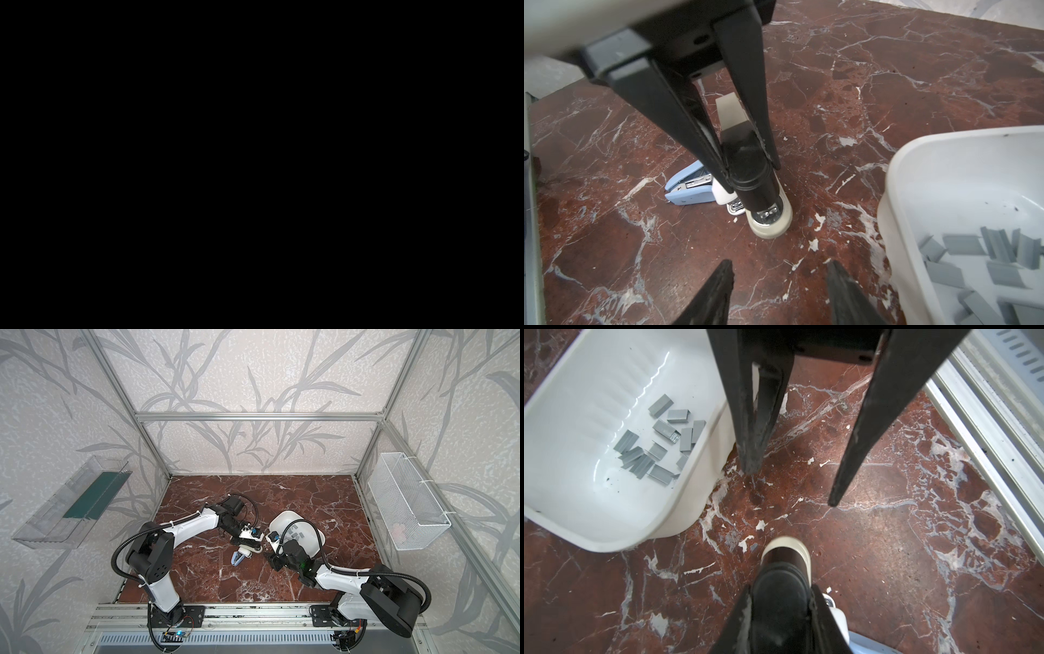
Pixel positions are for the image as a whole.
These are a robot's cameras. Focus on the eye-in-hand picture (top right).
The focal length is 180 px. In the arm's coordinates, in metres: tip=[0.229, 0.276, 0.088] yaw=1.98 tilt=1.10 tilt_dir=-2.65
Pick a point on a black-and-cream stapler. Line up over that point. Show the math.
Black-and-cream stapler: pixel (760, 197)
Going straight down, the gripper lands at: (789, 283)
Error right in the image ~ -0.008 m
Error up in the image ~ 0.035 m
Image right, in the arm's axes = (cos(yaw), sin(yaw)) = (cos(1.98), sin(1.98)) = (-0.398, 0.917)
Image up, in the arm's axes = (-sin(yaw), cos(yaw)) = (-0.917, -0.398)
Move = error right * image right + error up * image up = -0.008 * (-0.398, 0.917) + 0.035 * (-0.917, -0.398) = (-0.029, -0.021) m
Target = tip + move = (0.229, 0.276) + (-0.029, -0.021) = (0.200, 0.255) m
Distance to move = sqrt((-0.029)**2 + (-0.021)**2) = 0.036 m
Lined up already (within 0.02 m)? 0.036 >= 0.02, so no
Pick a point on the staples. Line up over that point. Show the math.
Staples: pixel (963, 245)
Going straight down, the gripper lands at: (789, 283)
Error right in the image ~ 0.147 m
Error up in the image ~ 0.023 m
Image right, in the arm's axes = (cos(yaw), sin(yaw)) = (cos(1.98), sin(1.98)) = (-0.398, 0.917)
Image up, in the arm's axes = (-sin(yaw), cos(yaw)) = (-0.917, -0.398)
Move = error right * image right + error up * image up = 0.147 * (-0.398, 0.917) + 0.023 * (-0.917, -0.398) = (-0.080, 0.126) m
Target = tip + move = (0.229, 0.276) + (-0.080, 0.126) = (0.149, 0.402) m
Distance to move = sqrt((-0.080)**2 + 0.126**2) = 0.149 m
Lined up already (within 0.02 m)? 0.149 >= 0.02, so no
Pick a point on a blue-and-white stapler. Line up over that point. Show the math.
Blue-and-white stapler: pixel (690, 188)
Going straight down, the gripper lands at: (789, 283)
Error right in the image ~ -0.098 m
Error up in the image ~ 0.080 m
Image right, in the arm's axes = (cos(yaw), sin(yaw)) = (cos(1.98), sin(1.98)) = (-0.398, 0.917)
Image up, in the arm's axes = (-sin(yaw), cos(yaw)) = (-0.917, -0.398)
Move = error right * image right + error up * image up = -0.098 * (-0.398, 0.917) + 0.080 * (-0.917, -0.398) = (-0.034, -0.122) m
Target = tip + move = (0.229, 0.276) + (-0.034, -0.122) = (0.195, 0.154) m
Distance to move = sqrt((-0.034)**2 + (-0.122)**2) = 0.127 m
Lined up already (within 0.02 m)? 0.127 >= 0.02, so no
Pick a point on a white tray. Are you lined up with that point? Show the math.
White tray: pixel (890, 197)
Going straight down, the gripper lands at: (789, 283)
Error right in the image ~ 0.074 m
Error up in the image ~ 0.039 m
Image right, in the arm's axes = (cos(yaw), sin(yaw)) = (cos(1.98), sin(1.98)) = (-0.398, 0.917)
Image up, in the arm's axes = (-sin(yaw), cos(yaw)) = (-0.917, -0.398)
Move = error right * image right + error up * image up = 0.074 * (-0.398, 0.917) + 0.039 * (-0.917, -0.398) = (-0.065, 0.052) m
Target = tip + move = (0.229, 0.276) + (-0.065, 0.052) = (0.164, 0.328) m
Distance to move = sqrt((-0.065)**2 + 0.052**2) = 0.083 m
Lined up (within 0.02 m)? 0.083 >= 0.02, so no
